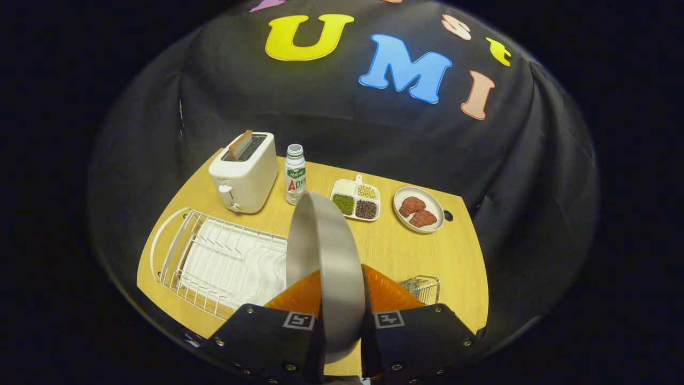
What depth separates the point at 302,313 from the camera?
0.067 m

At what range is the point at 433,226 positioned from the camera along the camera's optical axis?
0.513 m

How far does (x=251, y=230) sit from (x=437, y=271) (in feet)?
1.680

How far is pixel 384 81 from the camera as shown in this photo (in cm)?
45.9

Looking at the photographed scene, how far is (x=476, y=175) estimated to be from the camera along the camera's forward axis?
2.496ft

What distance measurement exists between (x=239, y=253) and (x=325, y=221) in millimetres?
351

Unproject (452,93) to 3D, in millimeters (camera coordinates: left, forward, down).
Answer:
(-418, 463, -479)

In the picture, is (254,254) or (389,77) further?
(389,77)

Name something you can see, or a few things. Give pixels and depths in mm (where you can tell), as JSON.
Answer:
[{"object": "light wooden table", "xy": [395, 245], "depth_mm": 457}, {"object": "white wire dish rack", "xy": [225, 261]}, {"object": "small wire basket", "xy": [425, 289]}, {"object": "white bottle", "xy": [295, 174], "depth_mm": 397}, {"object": "round grey metal plate", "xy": [326, 267], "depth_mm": 88}, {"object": "white toaster", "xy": [245, 174], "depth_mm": 331}]

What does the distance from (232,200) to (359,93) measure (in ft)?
1.808

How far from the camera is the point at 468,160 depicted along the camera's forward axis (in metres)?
0.705

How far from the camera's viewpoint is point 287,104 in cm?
51.1

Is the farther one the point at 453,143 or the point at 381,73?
the point at 453,143

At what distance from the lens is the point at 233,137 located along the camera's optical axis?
0.577m

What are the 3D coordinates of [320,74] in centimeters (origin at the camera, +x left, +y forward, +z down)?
(8.5, 42.9, -47.6)

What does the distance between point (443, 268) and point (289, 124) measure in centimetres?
76.5

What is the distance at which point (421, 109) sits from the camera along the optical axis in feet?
1.788

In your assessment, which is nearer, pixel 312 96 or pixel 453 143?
pixel 312 96
